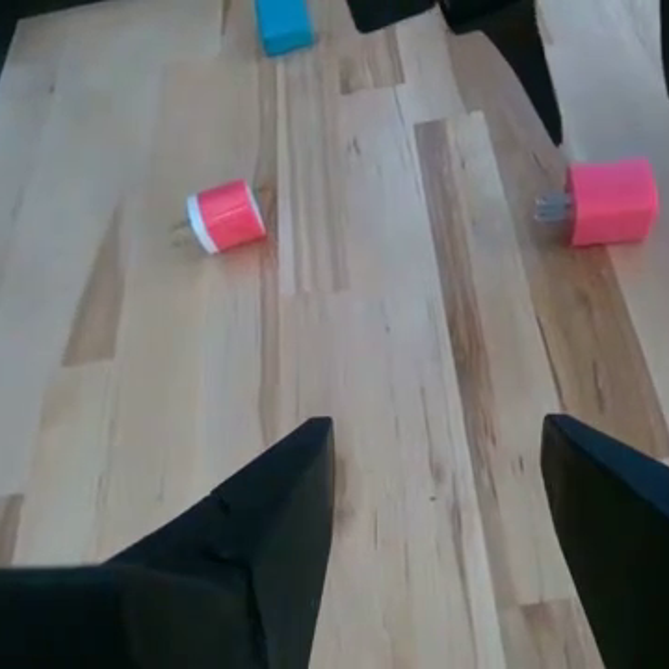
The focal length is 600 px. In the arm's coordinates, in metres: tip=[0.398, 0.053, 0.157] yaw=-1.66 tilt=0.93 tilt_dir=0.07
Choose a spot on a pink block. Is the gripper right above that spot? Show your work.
Pink block: pixel (610, 186)
Where the gripper would land: (503, 591)
Error right in the picture ≈ 0.070 m
Error up in the picture ≈ 0.176 m
Picture right, in the arm's axes = (cos(yaw), sin(yaw)) = (cos(-1.66), sin(-1.66)) = (-0.089, -0.996)
Picture up, in the arm's axes = (-sin(yaw), cos(yaw)) = (0.996, -0.089)
Move = error right * picture right + error up * picture up = 0.070 * (-0.089, -0.996) + 0.176 * (0.996, -0.089) = (0.169, -0.085) m
New position = tip + move = (0.398, 0.053) + (0.169, -0.085) = (0.567, -0.032) m
Distance to move = sqrt(0.169^2 + (-0.085)^2) = 0.189 m
Lined up (within 0.02 m)? 0.189 >= 0.02, so no
